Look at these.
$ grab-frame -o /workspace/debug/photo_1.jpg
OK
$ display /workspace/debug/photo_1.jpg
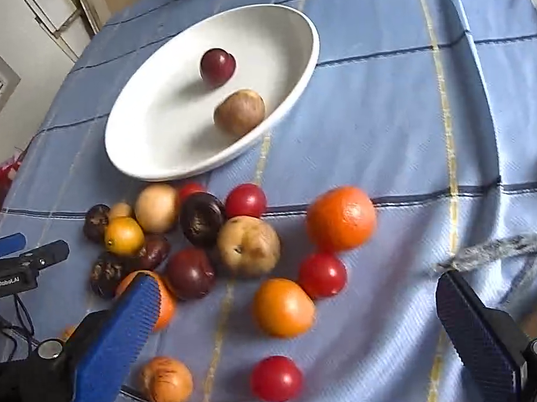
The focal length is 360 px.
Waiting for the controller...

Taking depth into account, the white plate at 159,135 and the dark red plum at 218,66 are 3.9 inches apart.
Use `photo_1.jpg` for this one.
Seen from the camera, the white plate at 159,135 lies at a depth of 14.5 inches.
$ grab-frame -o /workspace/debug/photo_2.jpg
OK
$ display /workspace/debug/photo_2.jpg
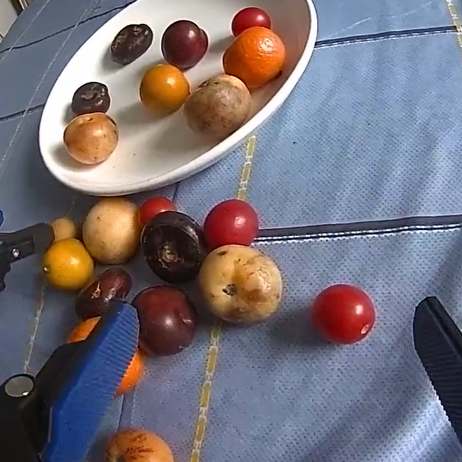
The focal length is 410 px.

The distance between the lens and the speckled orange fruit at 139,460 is 6.5 inches.
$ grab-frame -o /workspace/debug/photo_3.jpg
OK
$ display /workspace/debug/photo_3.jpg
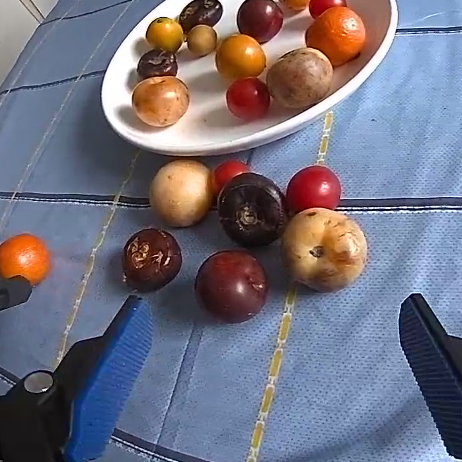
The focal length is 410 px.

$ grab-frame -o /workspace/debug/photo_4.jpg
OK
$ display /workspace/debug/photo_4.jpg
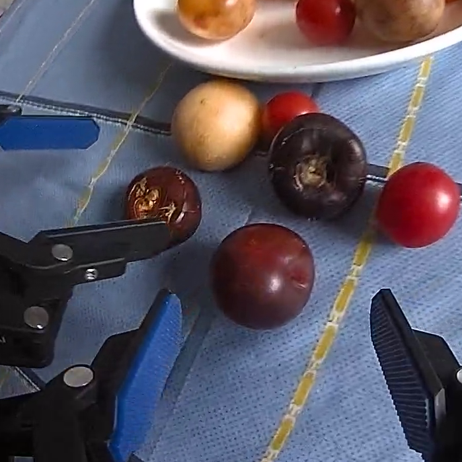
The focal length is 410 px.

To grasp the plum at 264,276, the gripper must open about 1.5 inches.
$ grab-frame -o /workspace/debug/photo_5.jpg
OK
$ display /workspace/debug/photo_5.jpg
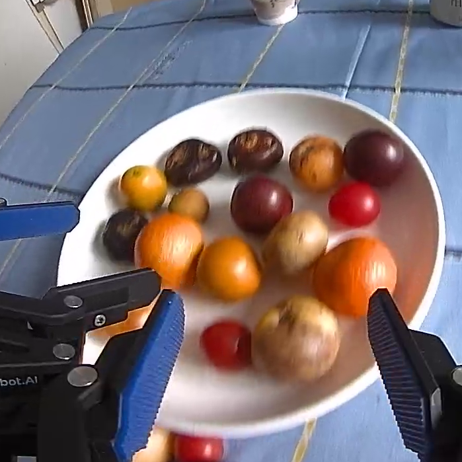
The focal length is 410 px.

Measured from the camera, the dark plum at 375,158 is 9.7 inches away.
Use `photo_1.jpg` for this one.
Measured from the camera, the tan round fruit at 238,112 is 11.3 inches away.
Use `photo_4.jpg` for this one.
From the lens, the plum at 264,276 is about 5.4 inches away.
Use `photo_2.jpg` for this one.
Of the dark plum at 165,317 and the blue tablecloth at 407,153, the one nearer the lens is the dark plum.
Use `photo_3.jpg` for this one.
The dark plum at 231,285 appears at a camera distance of 7.9 inches.
